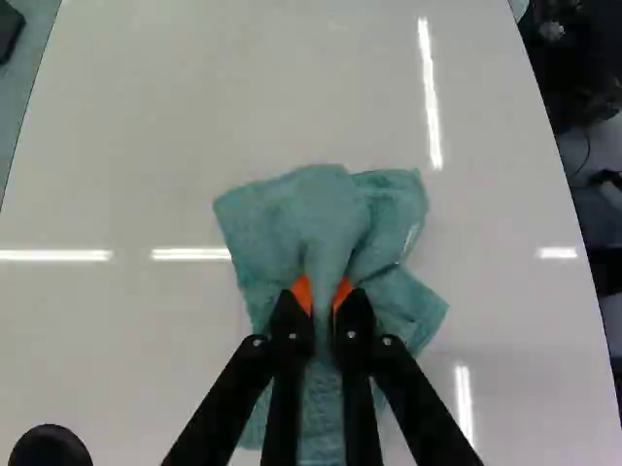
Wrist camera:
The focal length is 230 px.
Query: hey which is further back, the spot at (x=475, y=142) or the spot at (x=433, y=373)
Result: The spot at (x=475, y=142)
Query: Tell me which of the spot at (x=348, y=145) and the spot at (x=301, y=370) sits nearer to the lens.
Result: The spot at (x=301, y=370)
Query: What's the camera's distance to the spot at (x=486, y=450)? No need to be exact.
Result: 187 mm
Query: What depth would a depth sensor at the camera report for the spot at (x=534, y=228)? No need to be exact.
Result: 224 mm
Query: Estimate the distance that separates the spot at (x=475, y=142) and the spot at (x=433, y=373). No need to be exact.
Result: 234 mm
